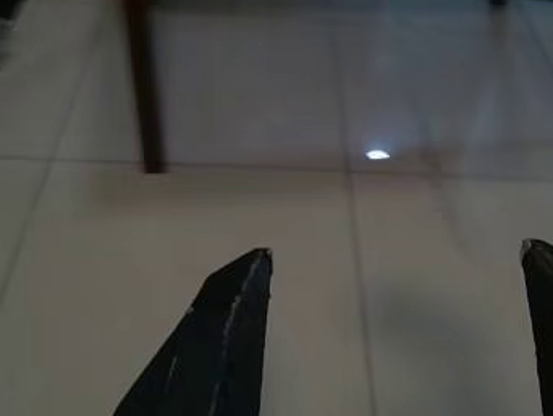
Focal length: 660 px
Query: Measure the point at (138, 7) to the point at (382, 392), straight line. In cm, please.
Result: 63.2 centimetres
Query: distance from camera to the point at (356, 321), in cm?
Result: 100.3 centimetres
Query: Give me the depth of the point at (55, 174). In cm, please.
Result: 116.2 centimetres
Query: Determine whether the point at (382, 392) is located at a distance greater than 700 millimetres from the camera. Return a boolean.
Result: True
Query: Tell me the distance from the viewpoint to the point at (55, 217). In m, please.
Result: 1.096 metres
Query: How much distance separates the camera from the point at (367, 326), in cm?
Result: 99.7 centimetres
